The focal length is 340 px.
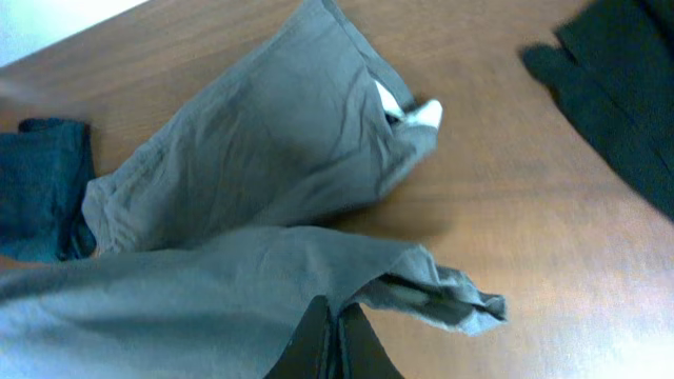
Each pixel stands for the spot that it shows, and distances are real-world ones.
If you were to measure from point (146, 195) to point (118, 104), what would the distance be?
0.650 feet

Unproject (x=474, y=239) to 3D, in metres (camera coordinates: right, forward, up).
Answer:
(0.138, 0.336, -0.050)

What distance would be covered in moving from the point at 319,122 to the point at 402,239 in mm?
174

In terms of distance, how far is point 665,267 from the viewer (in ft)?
0.902

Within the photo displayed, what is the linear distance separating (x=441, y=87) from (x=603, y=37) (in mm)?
146

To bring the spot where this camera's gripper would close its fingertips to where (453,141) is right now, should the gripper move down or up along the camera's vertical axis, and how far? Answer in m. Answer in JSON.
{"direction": "up", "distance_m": 0.084}

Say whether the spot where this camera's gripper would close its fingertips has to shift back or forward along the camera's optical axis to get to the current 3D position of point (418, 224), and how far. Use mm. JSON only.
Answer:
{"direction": "forward", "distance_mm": 265}

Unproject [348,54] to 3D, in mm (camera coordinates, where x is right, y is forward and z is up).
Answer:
(18, 424, 167)

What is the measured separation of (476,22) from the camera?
36.8cm

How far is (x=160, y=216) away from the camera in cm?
49.8

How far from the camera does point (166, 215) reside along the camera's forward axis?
0.496m

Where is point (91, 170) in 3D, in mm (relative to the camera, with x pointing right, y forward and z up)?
(-420, 586, 32)

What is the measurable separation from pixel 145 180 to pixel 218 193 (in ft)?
0.459

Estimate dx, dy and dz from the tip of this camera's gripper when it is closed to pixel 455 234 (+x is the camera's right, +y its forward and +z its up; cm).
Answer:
(12.3, 24.9, -1.1)

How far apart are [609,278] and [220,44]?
0.549 metres

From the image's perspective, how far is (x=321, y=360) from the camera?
0.200 ft

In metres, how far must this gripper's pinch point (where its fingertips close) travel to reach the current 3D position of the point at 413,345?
0.289

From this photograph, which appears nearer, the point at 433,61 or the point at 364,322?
the point at 364,322

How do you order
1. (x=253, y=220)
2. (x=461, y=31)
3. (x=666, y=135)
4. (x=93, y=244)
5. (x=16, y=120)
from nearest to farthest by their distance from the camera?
(x=666, y=135), (x=461, y=31), (x=253, y=220), (x=93, y=244), (x=16, y=120)

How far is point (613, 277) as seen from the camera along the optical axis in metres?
0.287

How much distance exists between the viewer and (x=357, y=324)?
0.074m

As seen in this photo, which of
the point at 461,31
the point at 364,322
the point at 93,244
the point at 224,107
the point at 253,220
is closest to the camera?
the point at 364,322

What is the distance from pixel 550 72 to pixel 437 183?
0.151 m

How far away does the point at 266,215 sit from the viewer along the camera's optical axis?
429 millimetres

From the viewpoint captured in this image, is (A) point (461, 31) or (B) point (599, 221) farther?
(A) point (461, 31)

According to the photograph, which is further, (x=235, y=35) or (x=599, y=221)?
(x=235, y=35)

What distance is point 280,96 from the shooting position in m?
0.454
